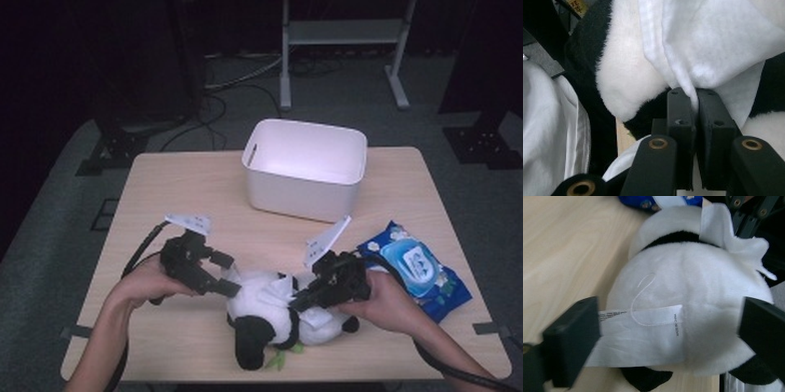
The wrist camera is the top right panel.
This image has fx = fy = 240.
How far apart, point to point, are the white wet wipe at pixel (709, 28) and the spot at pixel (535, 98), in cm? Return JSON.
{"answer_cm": 29.8}

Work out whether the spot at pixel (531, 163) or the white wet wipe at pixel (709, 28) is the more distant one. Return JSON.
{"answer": "spot at pixel (531, 163)"}

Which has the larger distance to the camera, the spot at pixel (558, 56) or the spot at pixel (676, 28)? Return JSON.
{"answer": "spot at pixel (558, 56)"}

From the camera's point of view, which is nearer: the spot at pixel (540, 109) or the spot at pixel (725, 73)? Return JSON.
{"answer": "spot at pixel (725, 73)"}

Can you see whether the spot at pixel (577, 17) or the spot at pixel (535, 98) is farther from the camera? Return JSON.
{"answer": "spot at pixel (577, 17)"}

